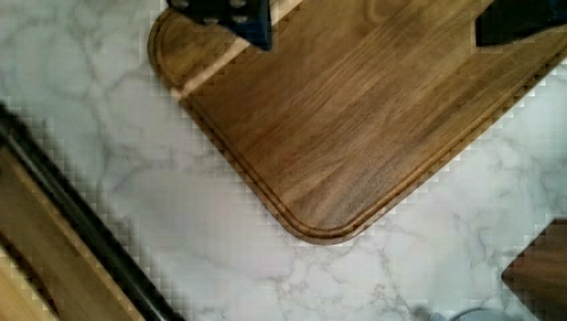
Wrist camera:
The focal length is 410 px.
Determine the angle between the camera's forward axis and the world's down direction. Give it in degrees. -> ~7°
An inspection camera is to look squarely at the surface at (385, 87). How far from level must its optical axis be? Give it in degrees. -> ~90°
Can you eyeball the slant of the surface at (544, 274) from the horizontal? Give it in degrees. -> ~86°
